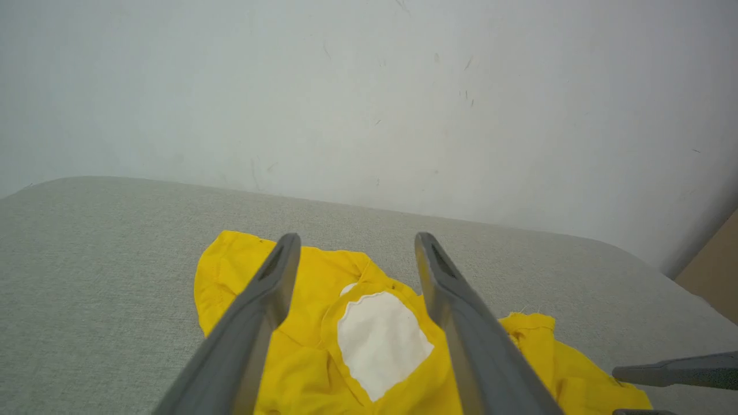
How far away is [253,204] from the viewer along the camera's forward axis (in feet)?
1.348

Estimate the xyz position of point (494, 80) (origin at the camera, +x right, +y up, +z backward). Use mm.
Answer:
(249, 234, -555)

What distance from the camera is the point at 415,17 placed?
1.604 feet

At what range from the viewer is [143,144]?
0.539 metres

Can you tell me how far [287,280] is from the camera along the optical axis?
0.286 ft

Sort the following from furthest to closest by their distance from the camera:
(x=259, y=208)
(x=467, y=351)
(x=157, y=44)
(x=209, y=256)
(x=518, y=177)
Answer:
1. (x=518, y=177)
2. (x=157, y=44)
3. (x=259, y=208)
4. (x=209, y=256)
5. (x=467, y=351)

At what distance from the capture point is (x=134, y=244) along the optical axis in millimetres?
283

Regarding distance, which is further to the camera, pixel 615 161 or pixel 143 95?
pixel 615 161

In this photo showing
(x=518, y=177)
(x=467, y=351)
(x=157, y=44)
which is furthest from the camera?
(x=518, y=177)

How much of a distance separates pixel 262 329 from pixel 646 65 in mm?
852

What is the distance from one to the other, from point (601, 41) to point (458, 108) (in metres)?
0.306

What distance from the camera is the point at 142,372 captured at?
17.9cm

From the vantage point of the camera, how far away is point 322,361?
7.05 inches

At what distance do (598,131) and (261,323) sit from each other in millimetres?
808

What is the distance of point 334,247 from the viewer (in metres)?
0.335

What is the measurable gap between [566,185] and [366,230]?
587 millimetres

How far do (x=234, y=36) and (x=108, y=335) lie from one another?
18.31 inches

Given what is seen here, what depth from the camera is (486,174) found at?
2.151 feet

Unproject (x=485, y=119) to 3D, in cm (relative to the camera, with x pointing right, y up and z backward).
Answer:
(24.7, 16.8, -59.2)

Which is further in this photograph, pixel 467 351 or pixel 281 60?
pixel 281 60

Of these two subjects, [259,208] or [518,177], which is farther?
[518,177]

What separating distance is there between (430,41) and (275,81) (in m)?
0.289

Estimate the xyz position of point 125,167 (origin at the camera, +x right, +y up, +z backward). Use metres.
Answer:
(-0.480, 0.065, -0.555)
